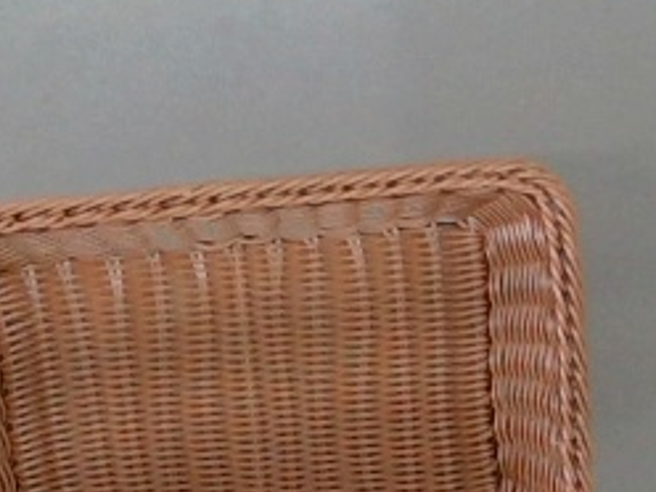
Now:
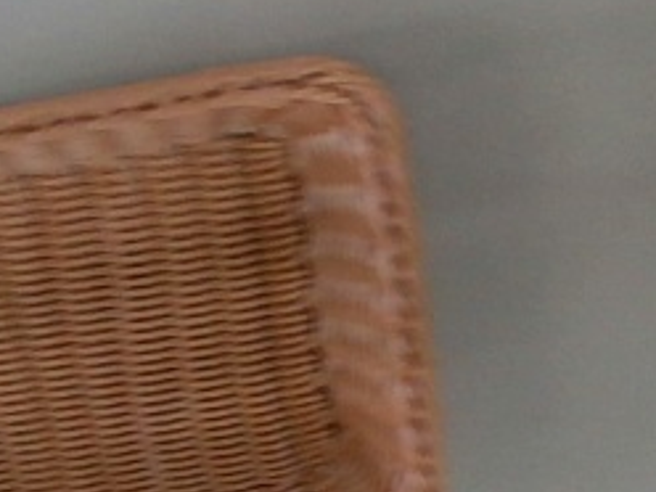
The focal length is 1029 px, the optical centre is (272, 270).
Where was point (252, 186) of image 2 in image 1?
[451, 265]
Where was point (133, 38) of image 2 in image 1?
[373, 145]
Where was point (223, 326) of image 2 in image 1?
[416, 378]
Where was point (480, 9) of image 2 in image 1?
[636, 144]
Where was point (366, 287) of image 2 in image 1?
[540, 347]
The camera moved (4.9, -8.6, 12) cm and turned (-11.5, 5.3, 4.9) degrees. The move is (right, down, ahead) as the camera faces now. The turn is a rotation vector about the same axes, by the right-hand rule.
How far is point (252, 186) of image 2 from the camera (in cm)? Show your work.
Match in image 1: (451, 265)
Lens distortion: small
Corrected for the turn = (451, 265) rotated by (11.5, -5.3, -4.9) degrees = (347, 45)
Parallax in y = 45 − 186 = -141 px
Pixels from centre = 45 − 270 = -225 px
Depth = (focal length × move down − pixels from centre × move ahead) / parallax = (1029 × (-8.6) − (-225) × 12) / (-141) = (-8849.4 − (-2700)) / (-141) = -6149.4 / (-141) = 43.6 cm
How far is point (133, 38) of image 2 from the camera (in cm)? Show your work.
Match in image 1: (373, 145)
Lens distortion: small
Corrected for the turn = (373, 145) rotated by (11.5, -5.3, -4.9) degrees = (259, -76)
Parallax in x = 259 − 133 = 126 px
Pixels from centre = 259 − 272 = -13 px
Depth = (focal length × move right − pixels from centre × move ahead) / parallax = (1029 × 4.9 − (-13) × 12) / 126 = (5042.1 − (-156)) / 126 = 5198.1 / 126 = 41.3 cm
